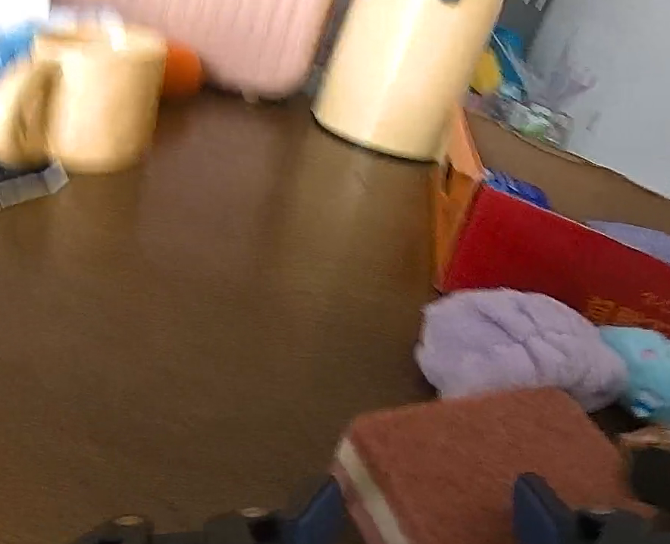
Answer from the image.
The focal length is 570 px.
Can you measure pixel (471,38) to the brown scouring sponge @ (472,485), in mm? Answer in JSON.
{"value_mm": 448}

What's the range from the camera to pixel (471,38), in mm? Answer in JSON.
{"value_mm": 490}

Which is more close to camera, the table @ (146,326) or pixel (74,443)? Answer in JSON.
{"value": "pixel (74,443)"}

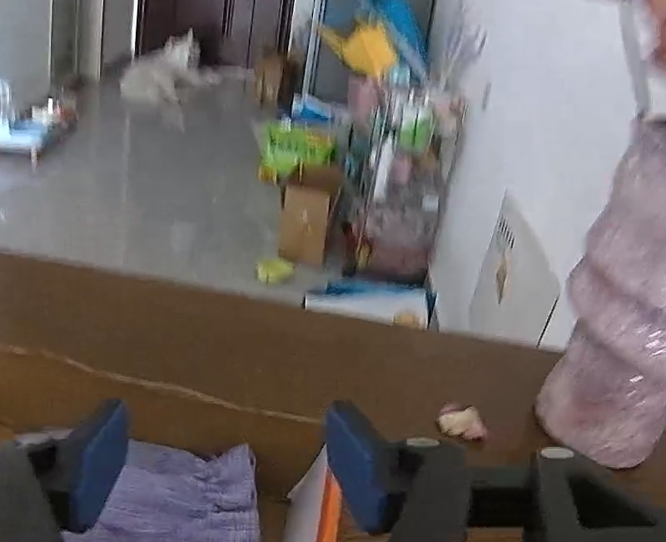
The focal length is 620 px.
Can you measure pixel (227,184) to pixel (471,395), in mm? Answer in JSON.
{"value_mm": 2346}

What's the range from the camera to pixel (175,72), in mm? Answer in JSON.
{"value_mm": 3892}

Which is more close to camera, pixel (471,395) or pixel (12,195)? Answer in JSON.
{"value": "pixel (471,395)"}

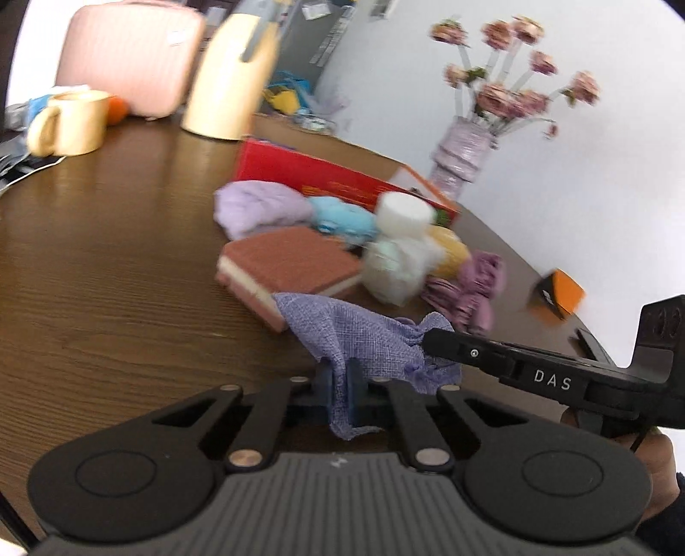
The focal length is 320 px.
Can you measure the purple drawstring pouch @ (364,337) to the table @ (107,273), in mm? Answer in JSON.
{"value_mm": 185}

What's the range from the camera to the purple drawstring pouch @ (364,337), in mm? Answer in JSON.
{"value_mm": 162}

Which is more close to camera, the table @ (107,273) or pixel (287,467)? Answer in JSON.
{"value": "pixel (287,467)"}

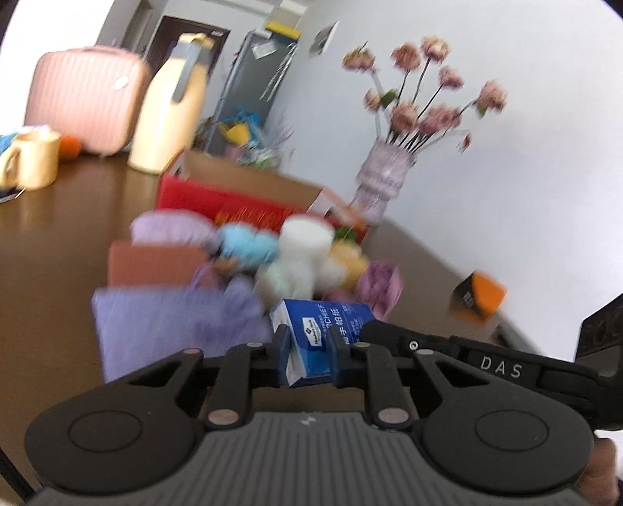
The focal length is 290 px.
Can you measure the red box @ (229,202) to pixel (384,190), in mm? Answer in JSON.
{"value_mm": 531}

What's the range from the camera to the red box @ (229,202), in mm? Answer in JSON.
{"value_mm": 383}

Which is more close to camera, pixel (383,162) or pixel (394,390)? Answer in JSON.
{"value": "pixel (394,390)"}

